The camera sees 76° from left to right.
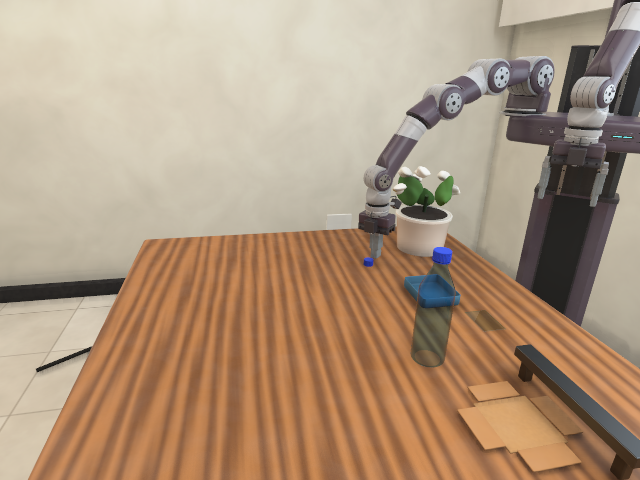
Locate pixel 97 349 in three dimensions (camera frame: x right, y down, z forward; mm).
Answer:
(-437, 215, 807)

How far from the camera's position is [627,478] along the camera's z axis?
1.854ft

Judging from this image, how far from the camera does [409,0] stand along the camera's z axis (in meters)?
2.331

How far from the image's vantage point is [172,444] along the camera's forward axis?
604 mm

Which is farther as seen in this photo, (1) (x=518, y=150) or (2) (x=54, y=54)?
(1) (x=518, y=150)

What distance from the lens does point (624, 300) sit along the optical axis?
1.908m

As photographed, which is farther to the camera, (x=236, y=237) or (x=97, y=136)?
(x=97, y=136)

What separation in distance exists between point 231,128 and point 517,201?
1.815 metres

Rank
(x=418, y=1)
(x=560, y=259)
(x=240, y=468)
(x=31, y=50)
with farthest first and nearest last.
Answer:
(x=418, y=1)
(x=31, y=50)
(x=560, y=259)
(x=240, y=468)

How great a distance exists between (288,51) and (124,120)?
981 millimetres

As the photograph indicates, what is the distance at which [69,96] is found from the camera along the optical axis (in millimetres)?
2151

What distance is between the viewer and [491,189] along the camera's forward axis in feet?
9.302

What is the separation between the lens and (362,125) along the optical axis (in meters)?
2.536

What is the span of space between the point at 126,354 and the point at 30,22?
6.716 feet

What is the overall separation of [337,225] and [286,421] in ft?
5.917

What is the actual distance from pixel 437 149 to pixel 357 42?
0.848 meters

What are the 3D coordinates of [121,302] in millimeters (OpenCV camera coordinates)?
(-471, 148, 974)

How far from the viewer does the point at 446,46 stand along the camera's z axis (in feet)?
8.099

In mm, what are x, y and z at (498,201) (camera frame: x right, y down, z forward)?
(1204, -260, 2768)

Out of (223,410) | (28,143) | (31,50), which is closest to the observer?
(223,410)

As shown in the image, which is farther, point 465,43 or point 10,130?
point 465,43

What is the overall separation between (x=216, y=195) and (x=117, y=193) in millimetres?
556

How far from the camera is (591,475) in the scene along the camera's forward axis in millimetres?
572
